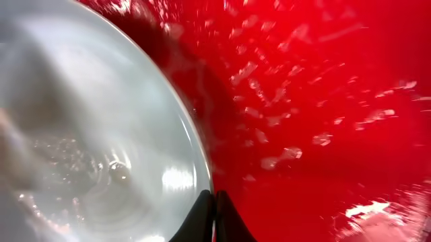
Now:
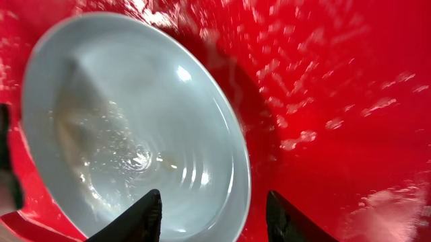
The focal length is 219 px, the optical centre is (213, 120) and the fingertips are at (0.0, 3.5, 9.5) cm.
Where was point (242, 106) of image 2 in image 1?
[212, 118]
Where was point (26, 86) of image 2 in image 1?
out of view
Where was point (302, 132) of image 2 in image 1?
[284, 148]
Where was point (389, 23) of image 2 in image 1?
[385, 19]
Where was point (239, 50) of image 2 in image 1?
[208, 50]
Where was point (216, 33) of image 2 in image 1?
[179, 28]
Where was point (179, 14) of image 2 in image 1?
[132, 4]
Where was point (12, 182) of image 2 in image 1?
out of view
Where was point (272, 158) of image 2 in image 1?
[250, 177]
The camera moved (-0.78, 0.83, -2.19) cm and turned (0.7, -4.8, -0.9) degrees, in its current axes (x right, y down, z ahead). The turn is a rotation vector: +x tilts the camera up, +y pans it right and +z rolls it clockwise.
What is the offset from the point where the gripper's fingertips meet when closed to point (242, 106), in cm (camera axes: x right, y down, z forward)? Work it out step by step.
Same point in image 1: (212, 118)
Lens distortion: small
Corrected for the turn = (212, 118) rotated by (-0.7, 4.8, 0.9) degrees = (230, 121)
Disparity in y = 121 − 106 = 15 px
Pixels from centre = 121 − 120 = 1 px
Depth = (focal length × move down − pixels from centre × move ahead) / disparity = (219 × 0.83 − 1 × (-2.19)) / 15 = (181.77 − (-2.19)) / 15 = 183.96 / 15 = 12.3 cm
Right of the camera = (x − centre x) × depth / focal length = (242 − 213) × 12.3 / 219 = 1.6 cm
Down from the camera = (y − centre y) × depth / focal length = (106 − 120) × 12.3 / 219 = -0.8 cm
From the fingertips = (right, down, depth) − fingertips = (1.6, -0.8, 12.3) − (0.0, 3.5, 9.5) = (1.6, -4.3, 2.8) cm
Between the fingers? no
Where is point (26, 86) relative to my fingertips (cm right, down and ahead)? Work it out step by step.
Same point in image 1: out of view, so can't triangulate
Depth ≈ 17.8 cm
Right of the camera ≈ -15.4 cm
Down from the camera ≈ -2.8 cm
From the fingertips = (right, down, depth) − fingertips = (-15.4, -2.8, 17.8) − (0.0, 3.5, 9.5) = (-15.4, -6.3, 8.3) cm
Between the fingers? no
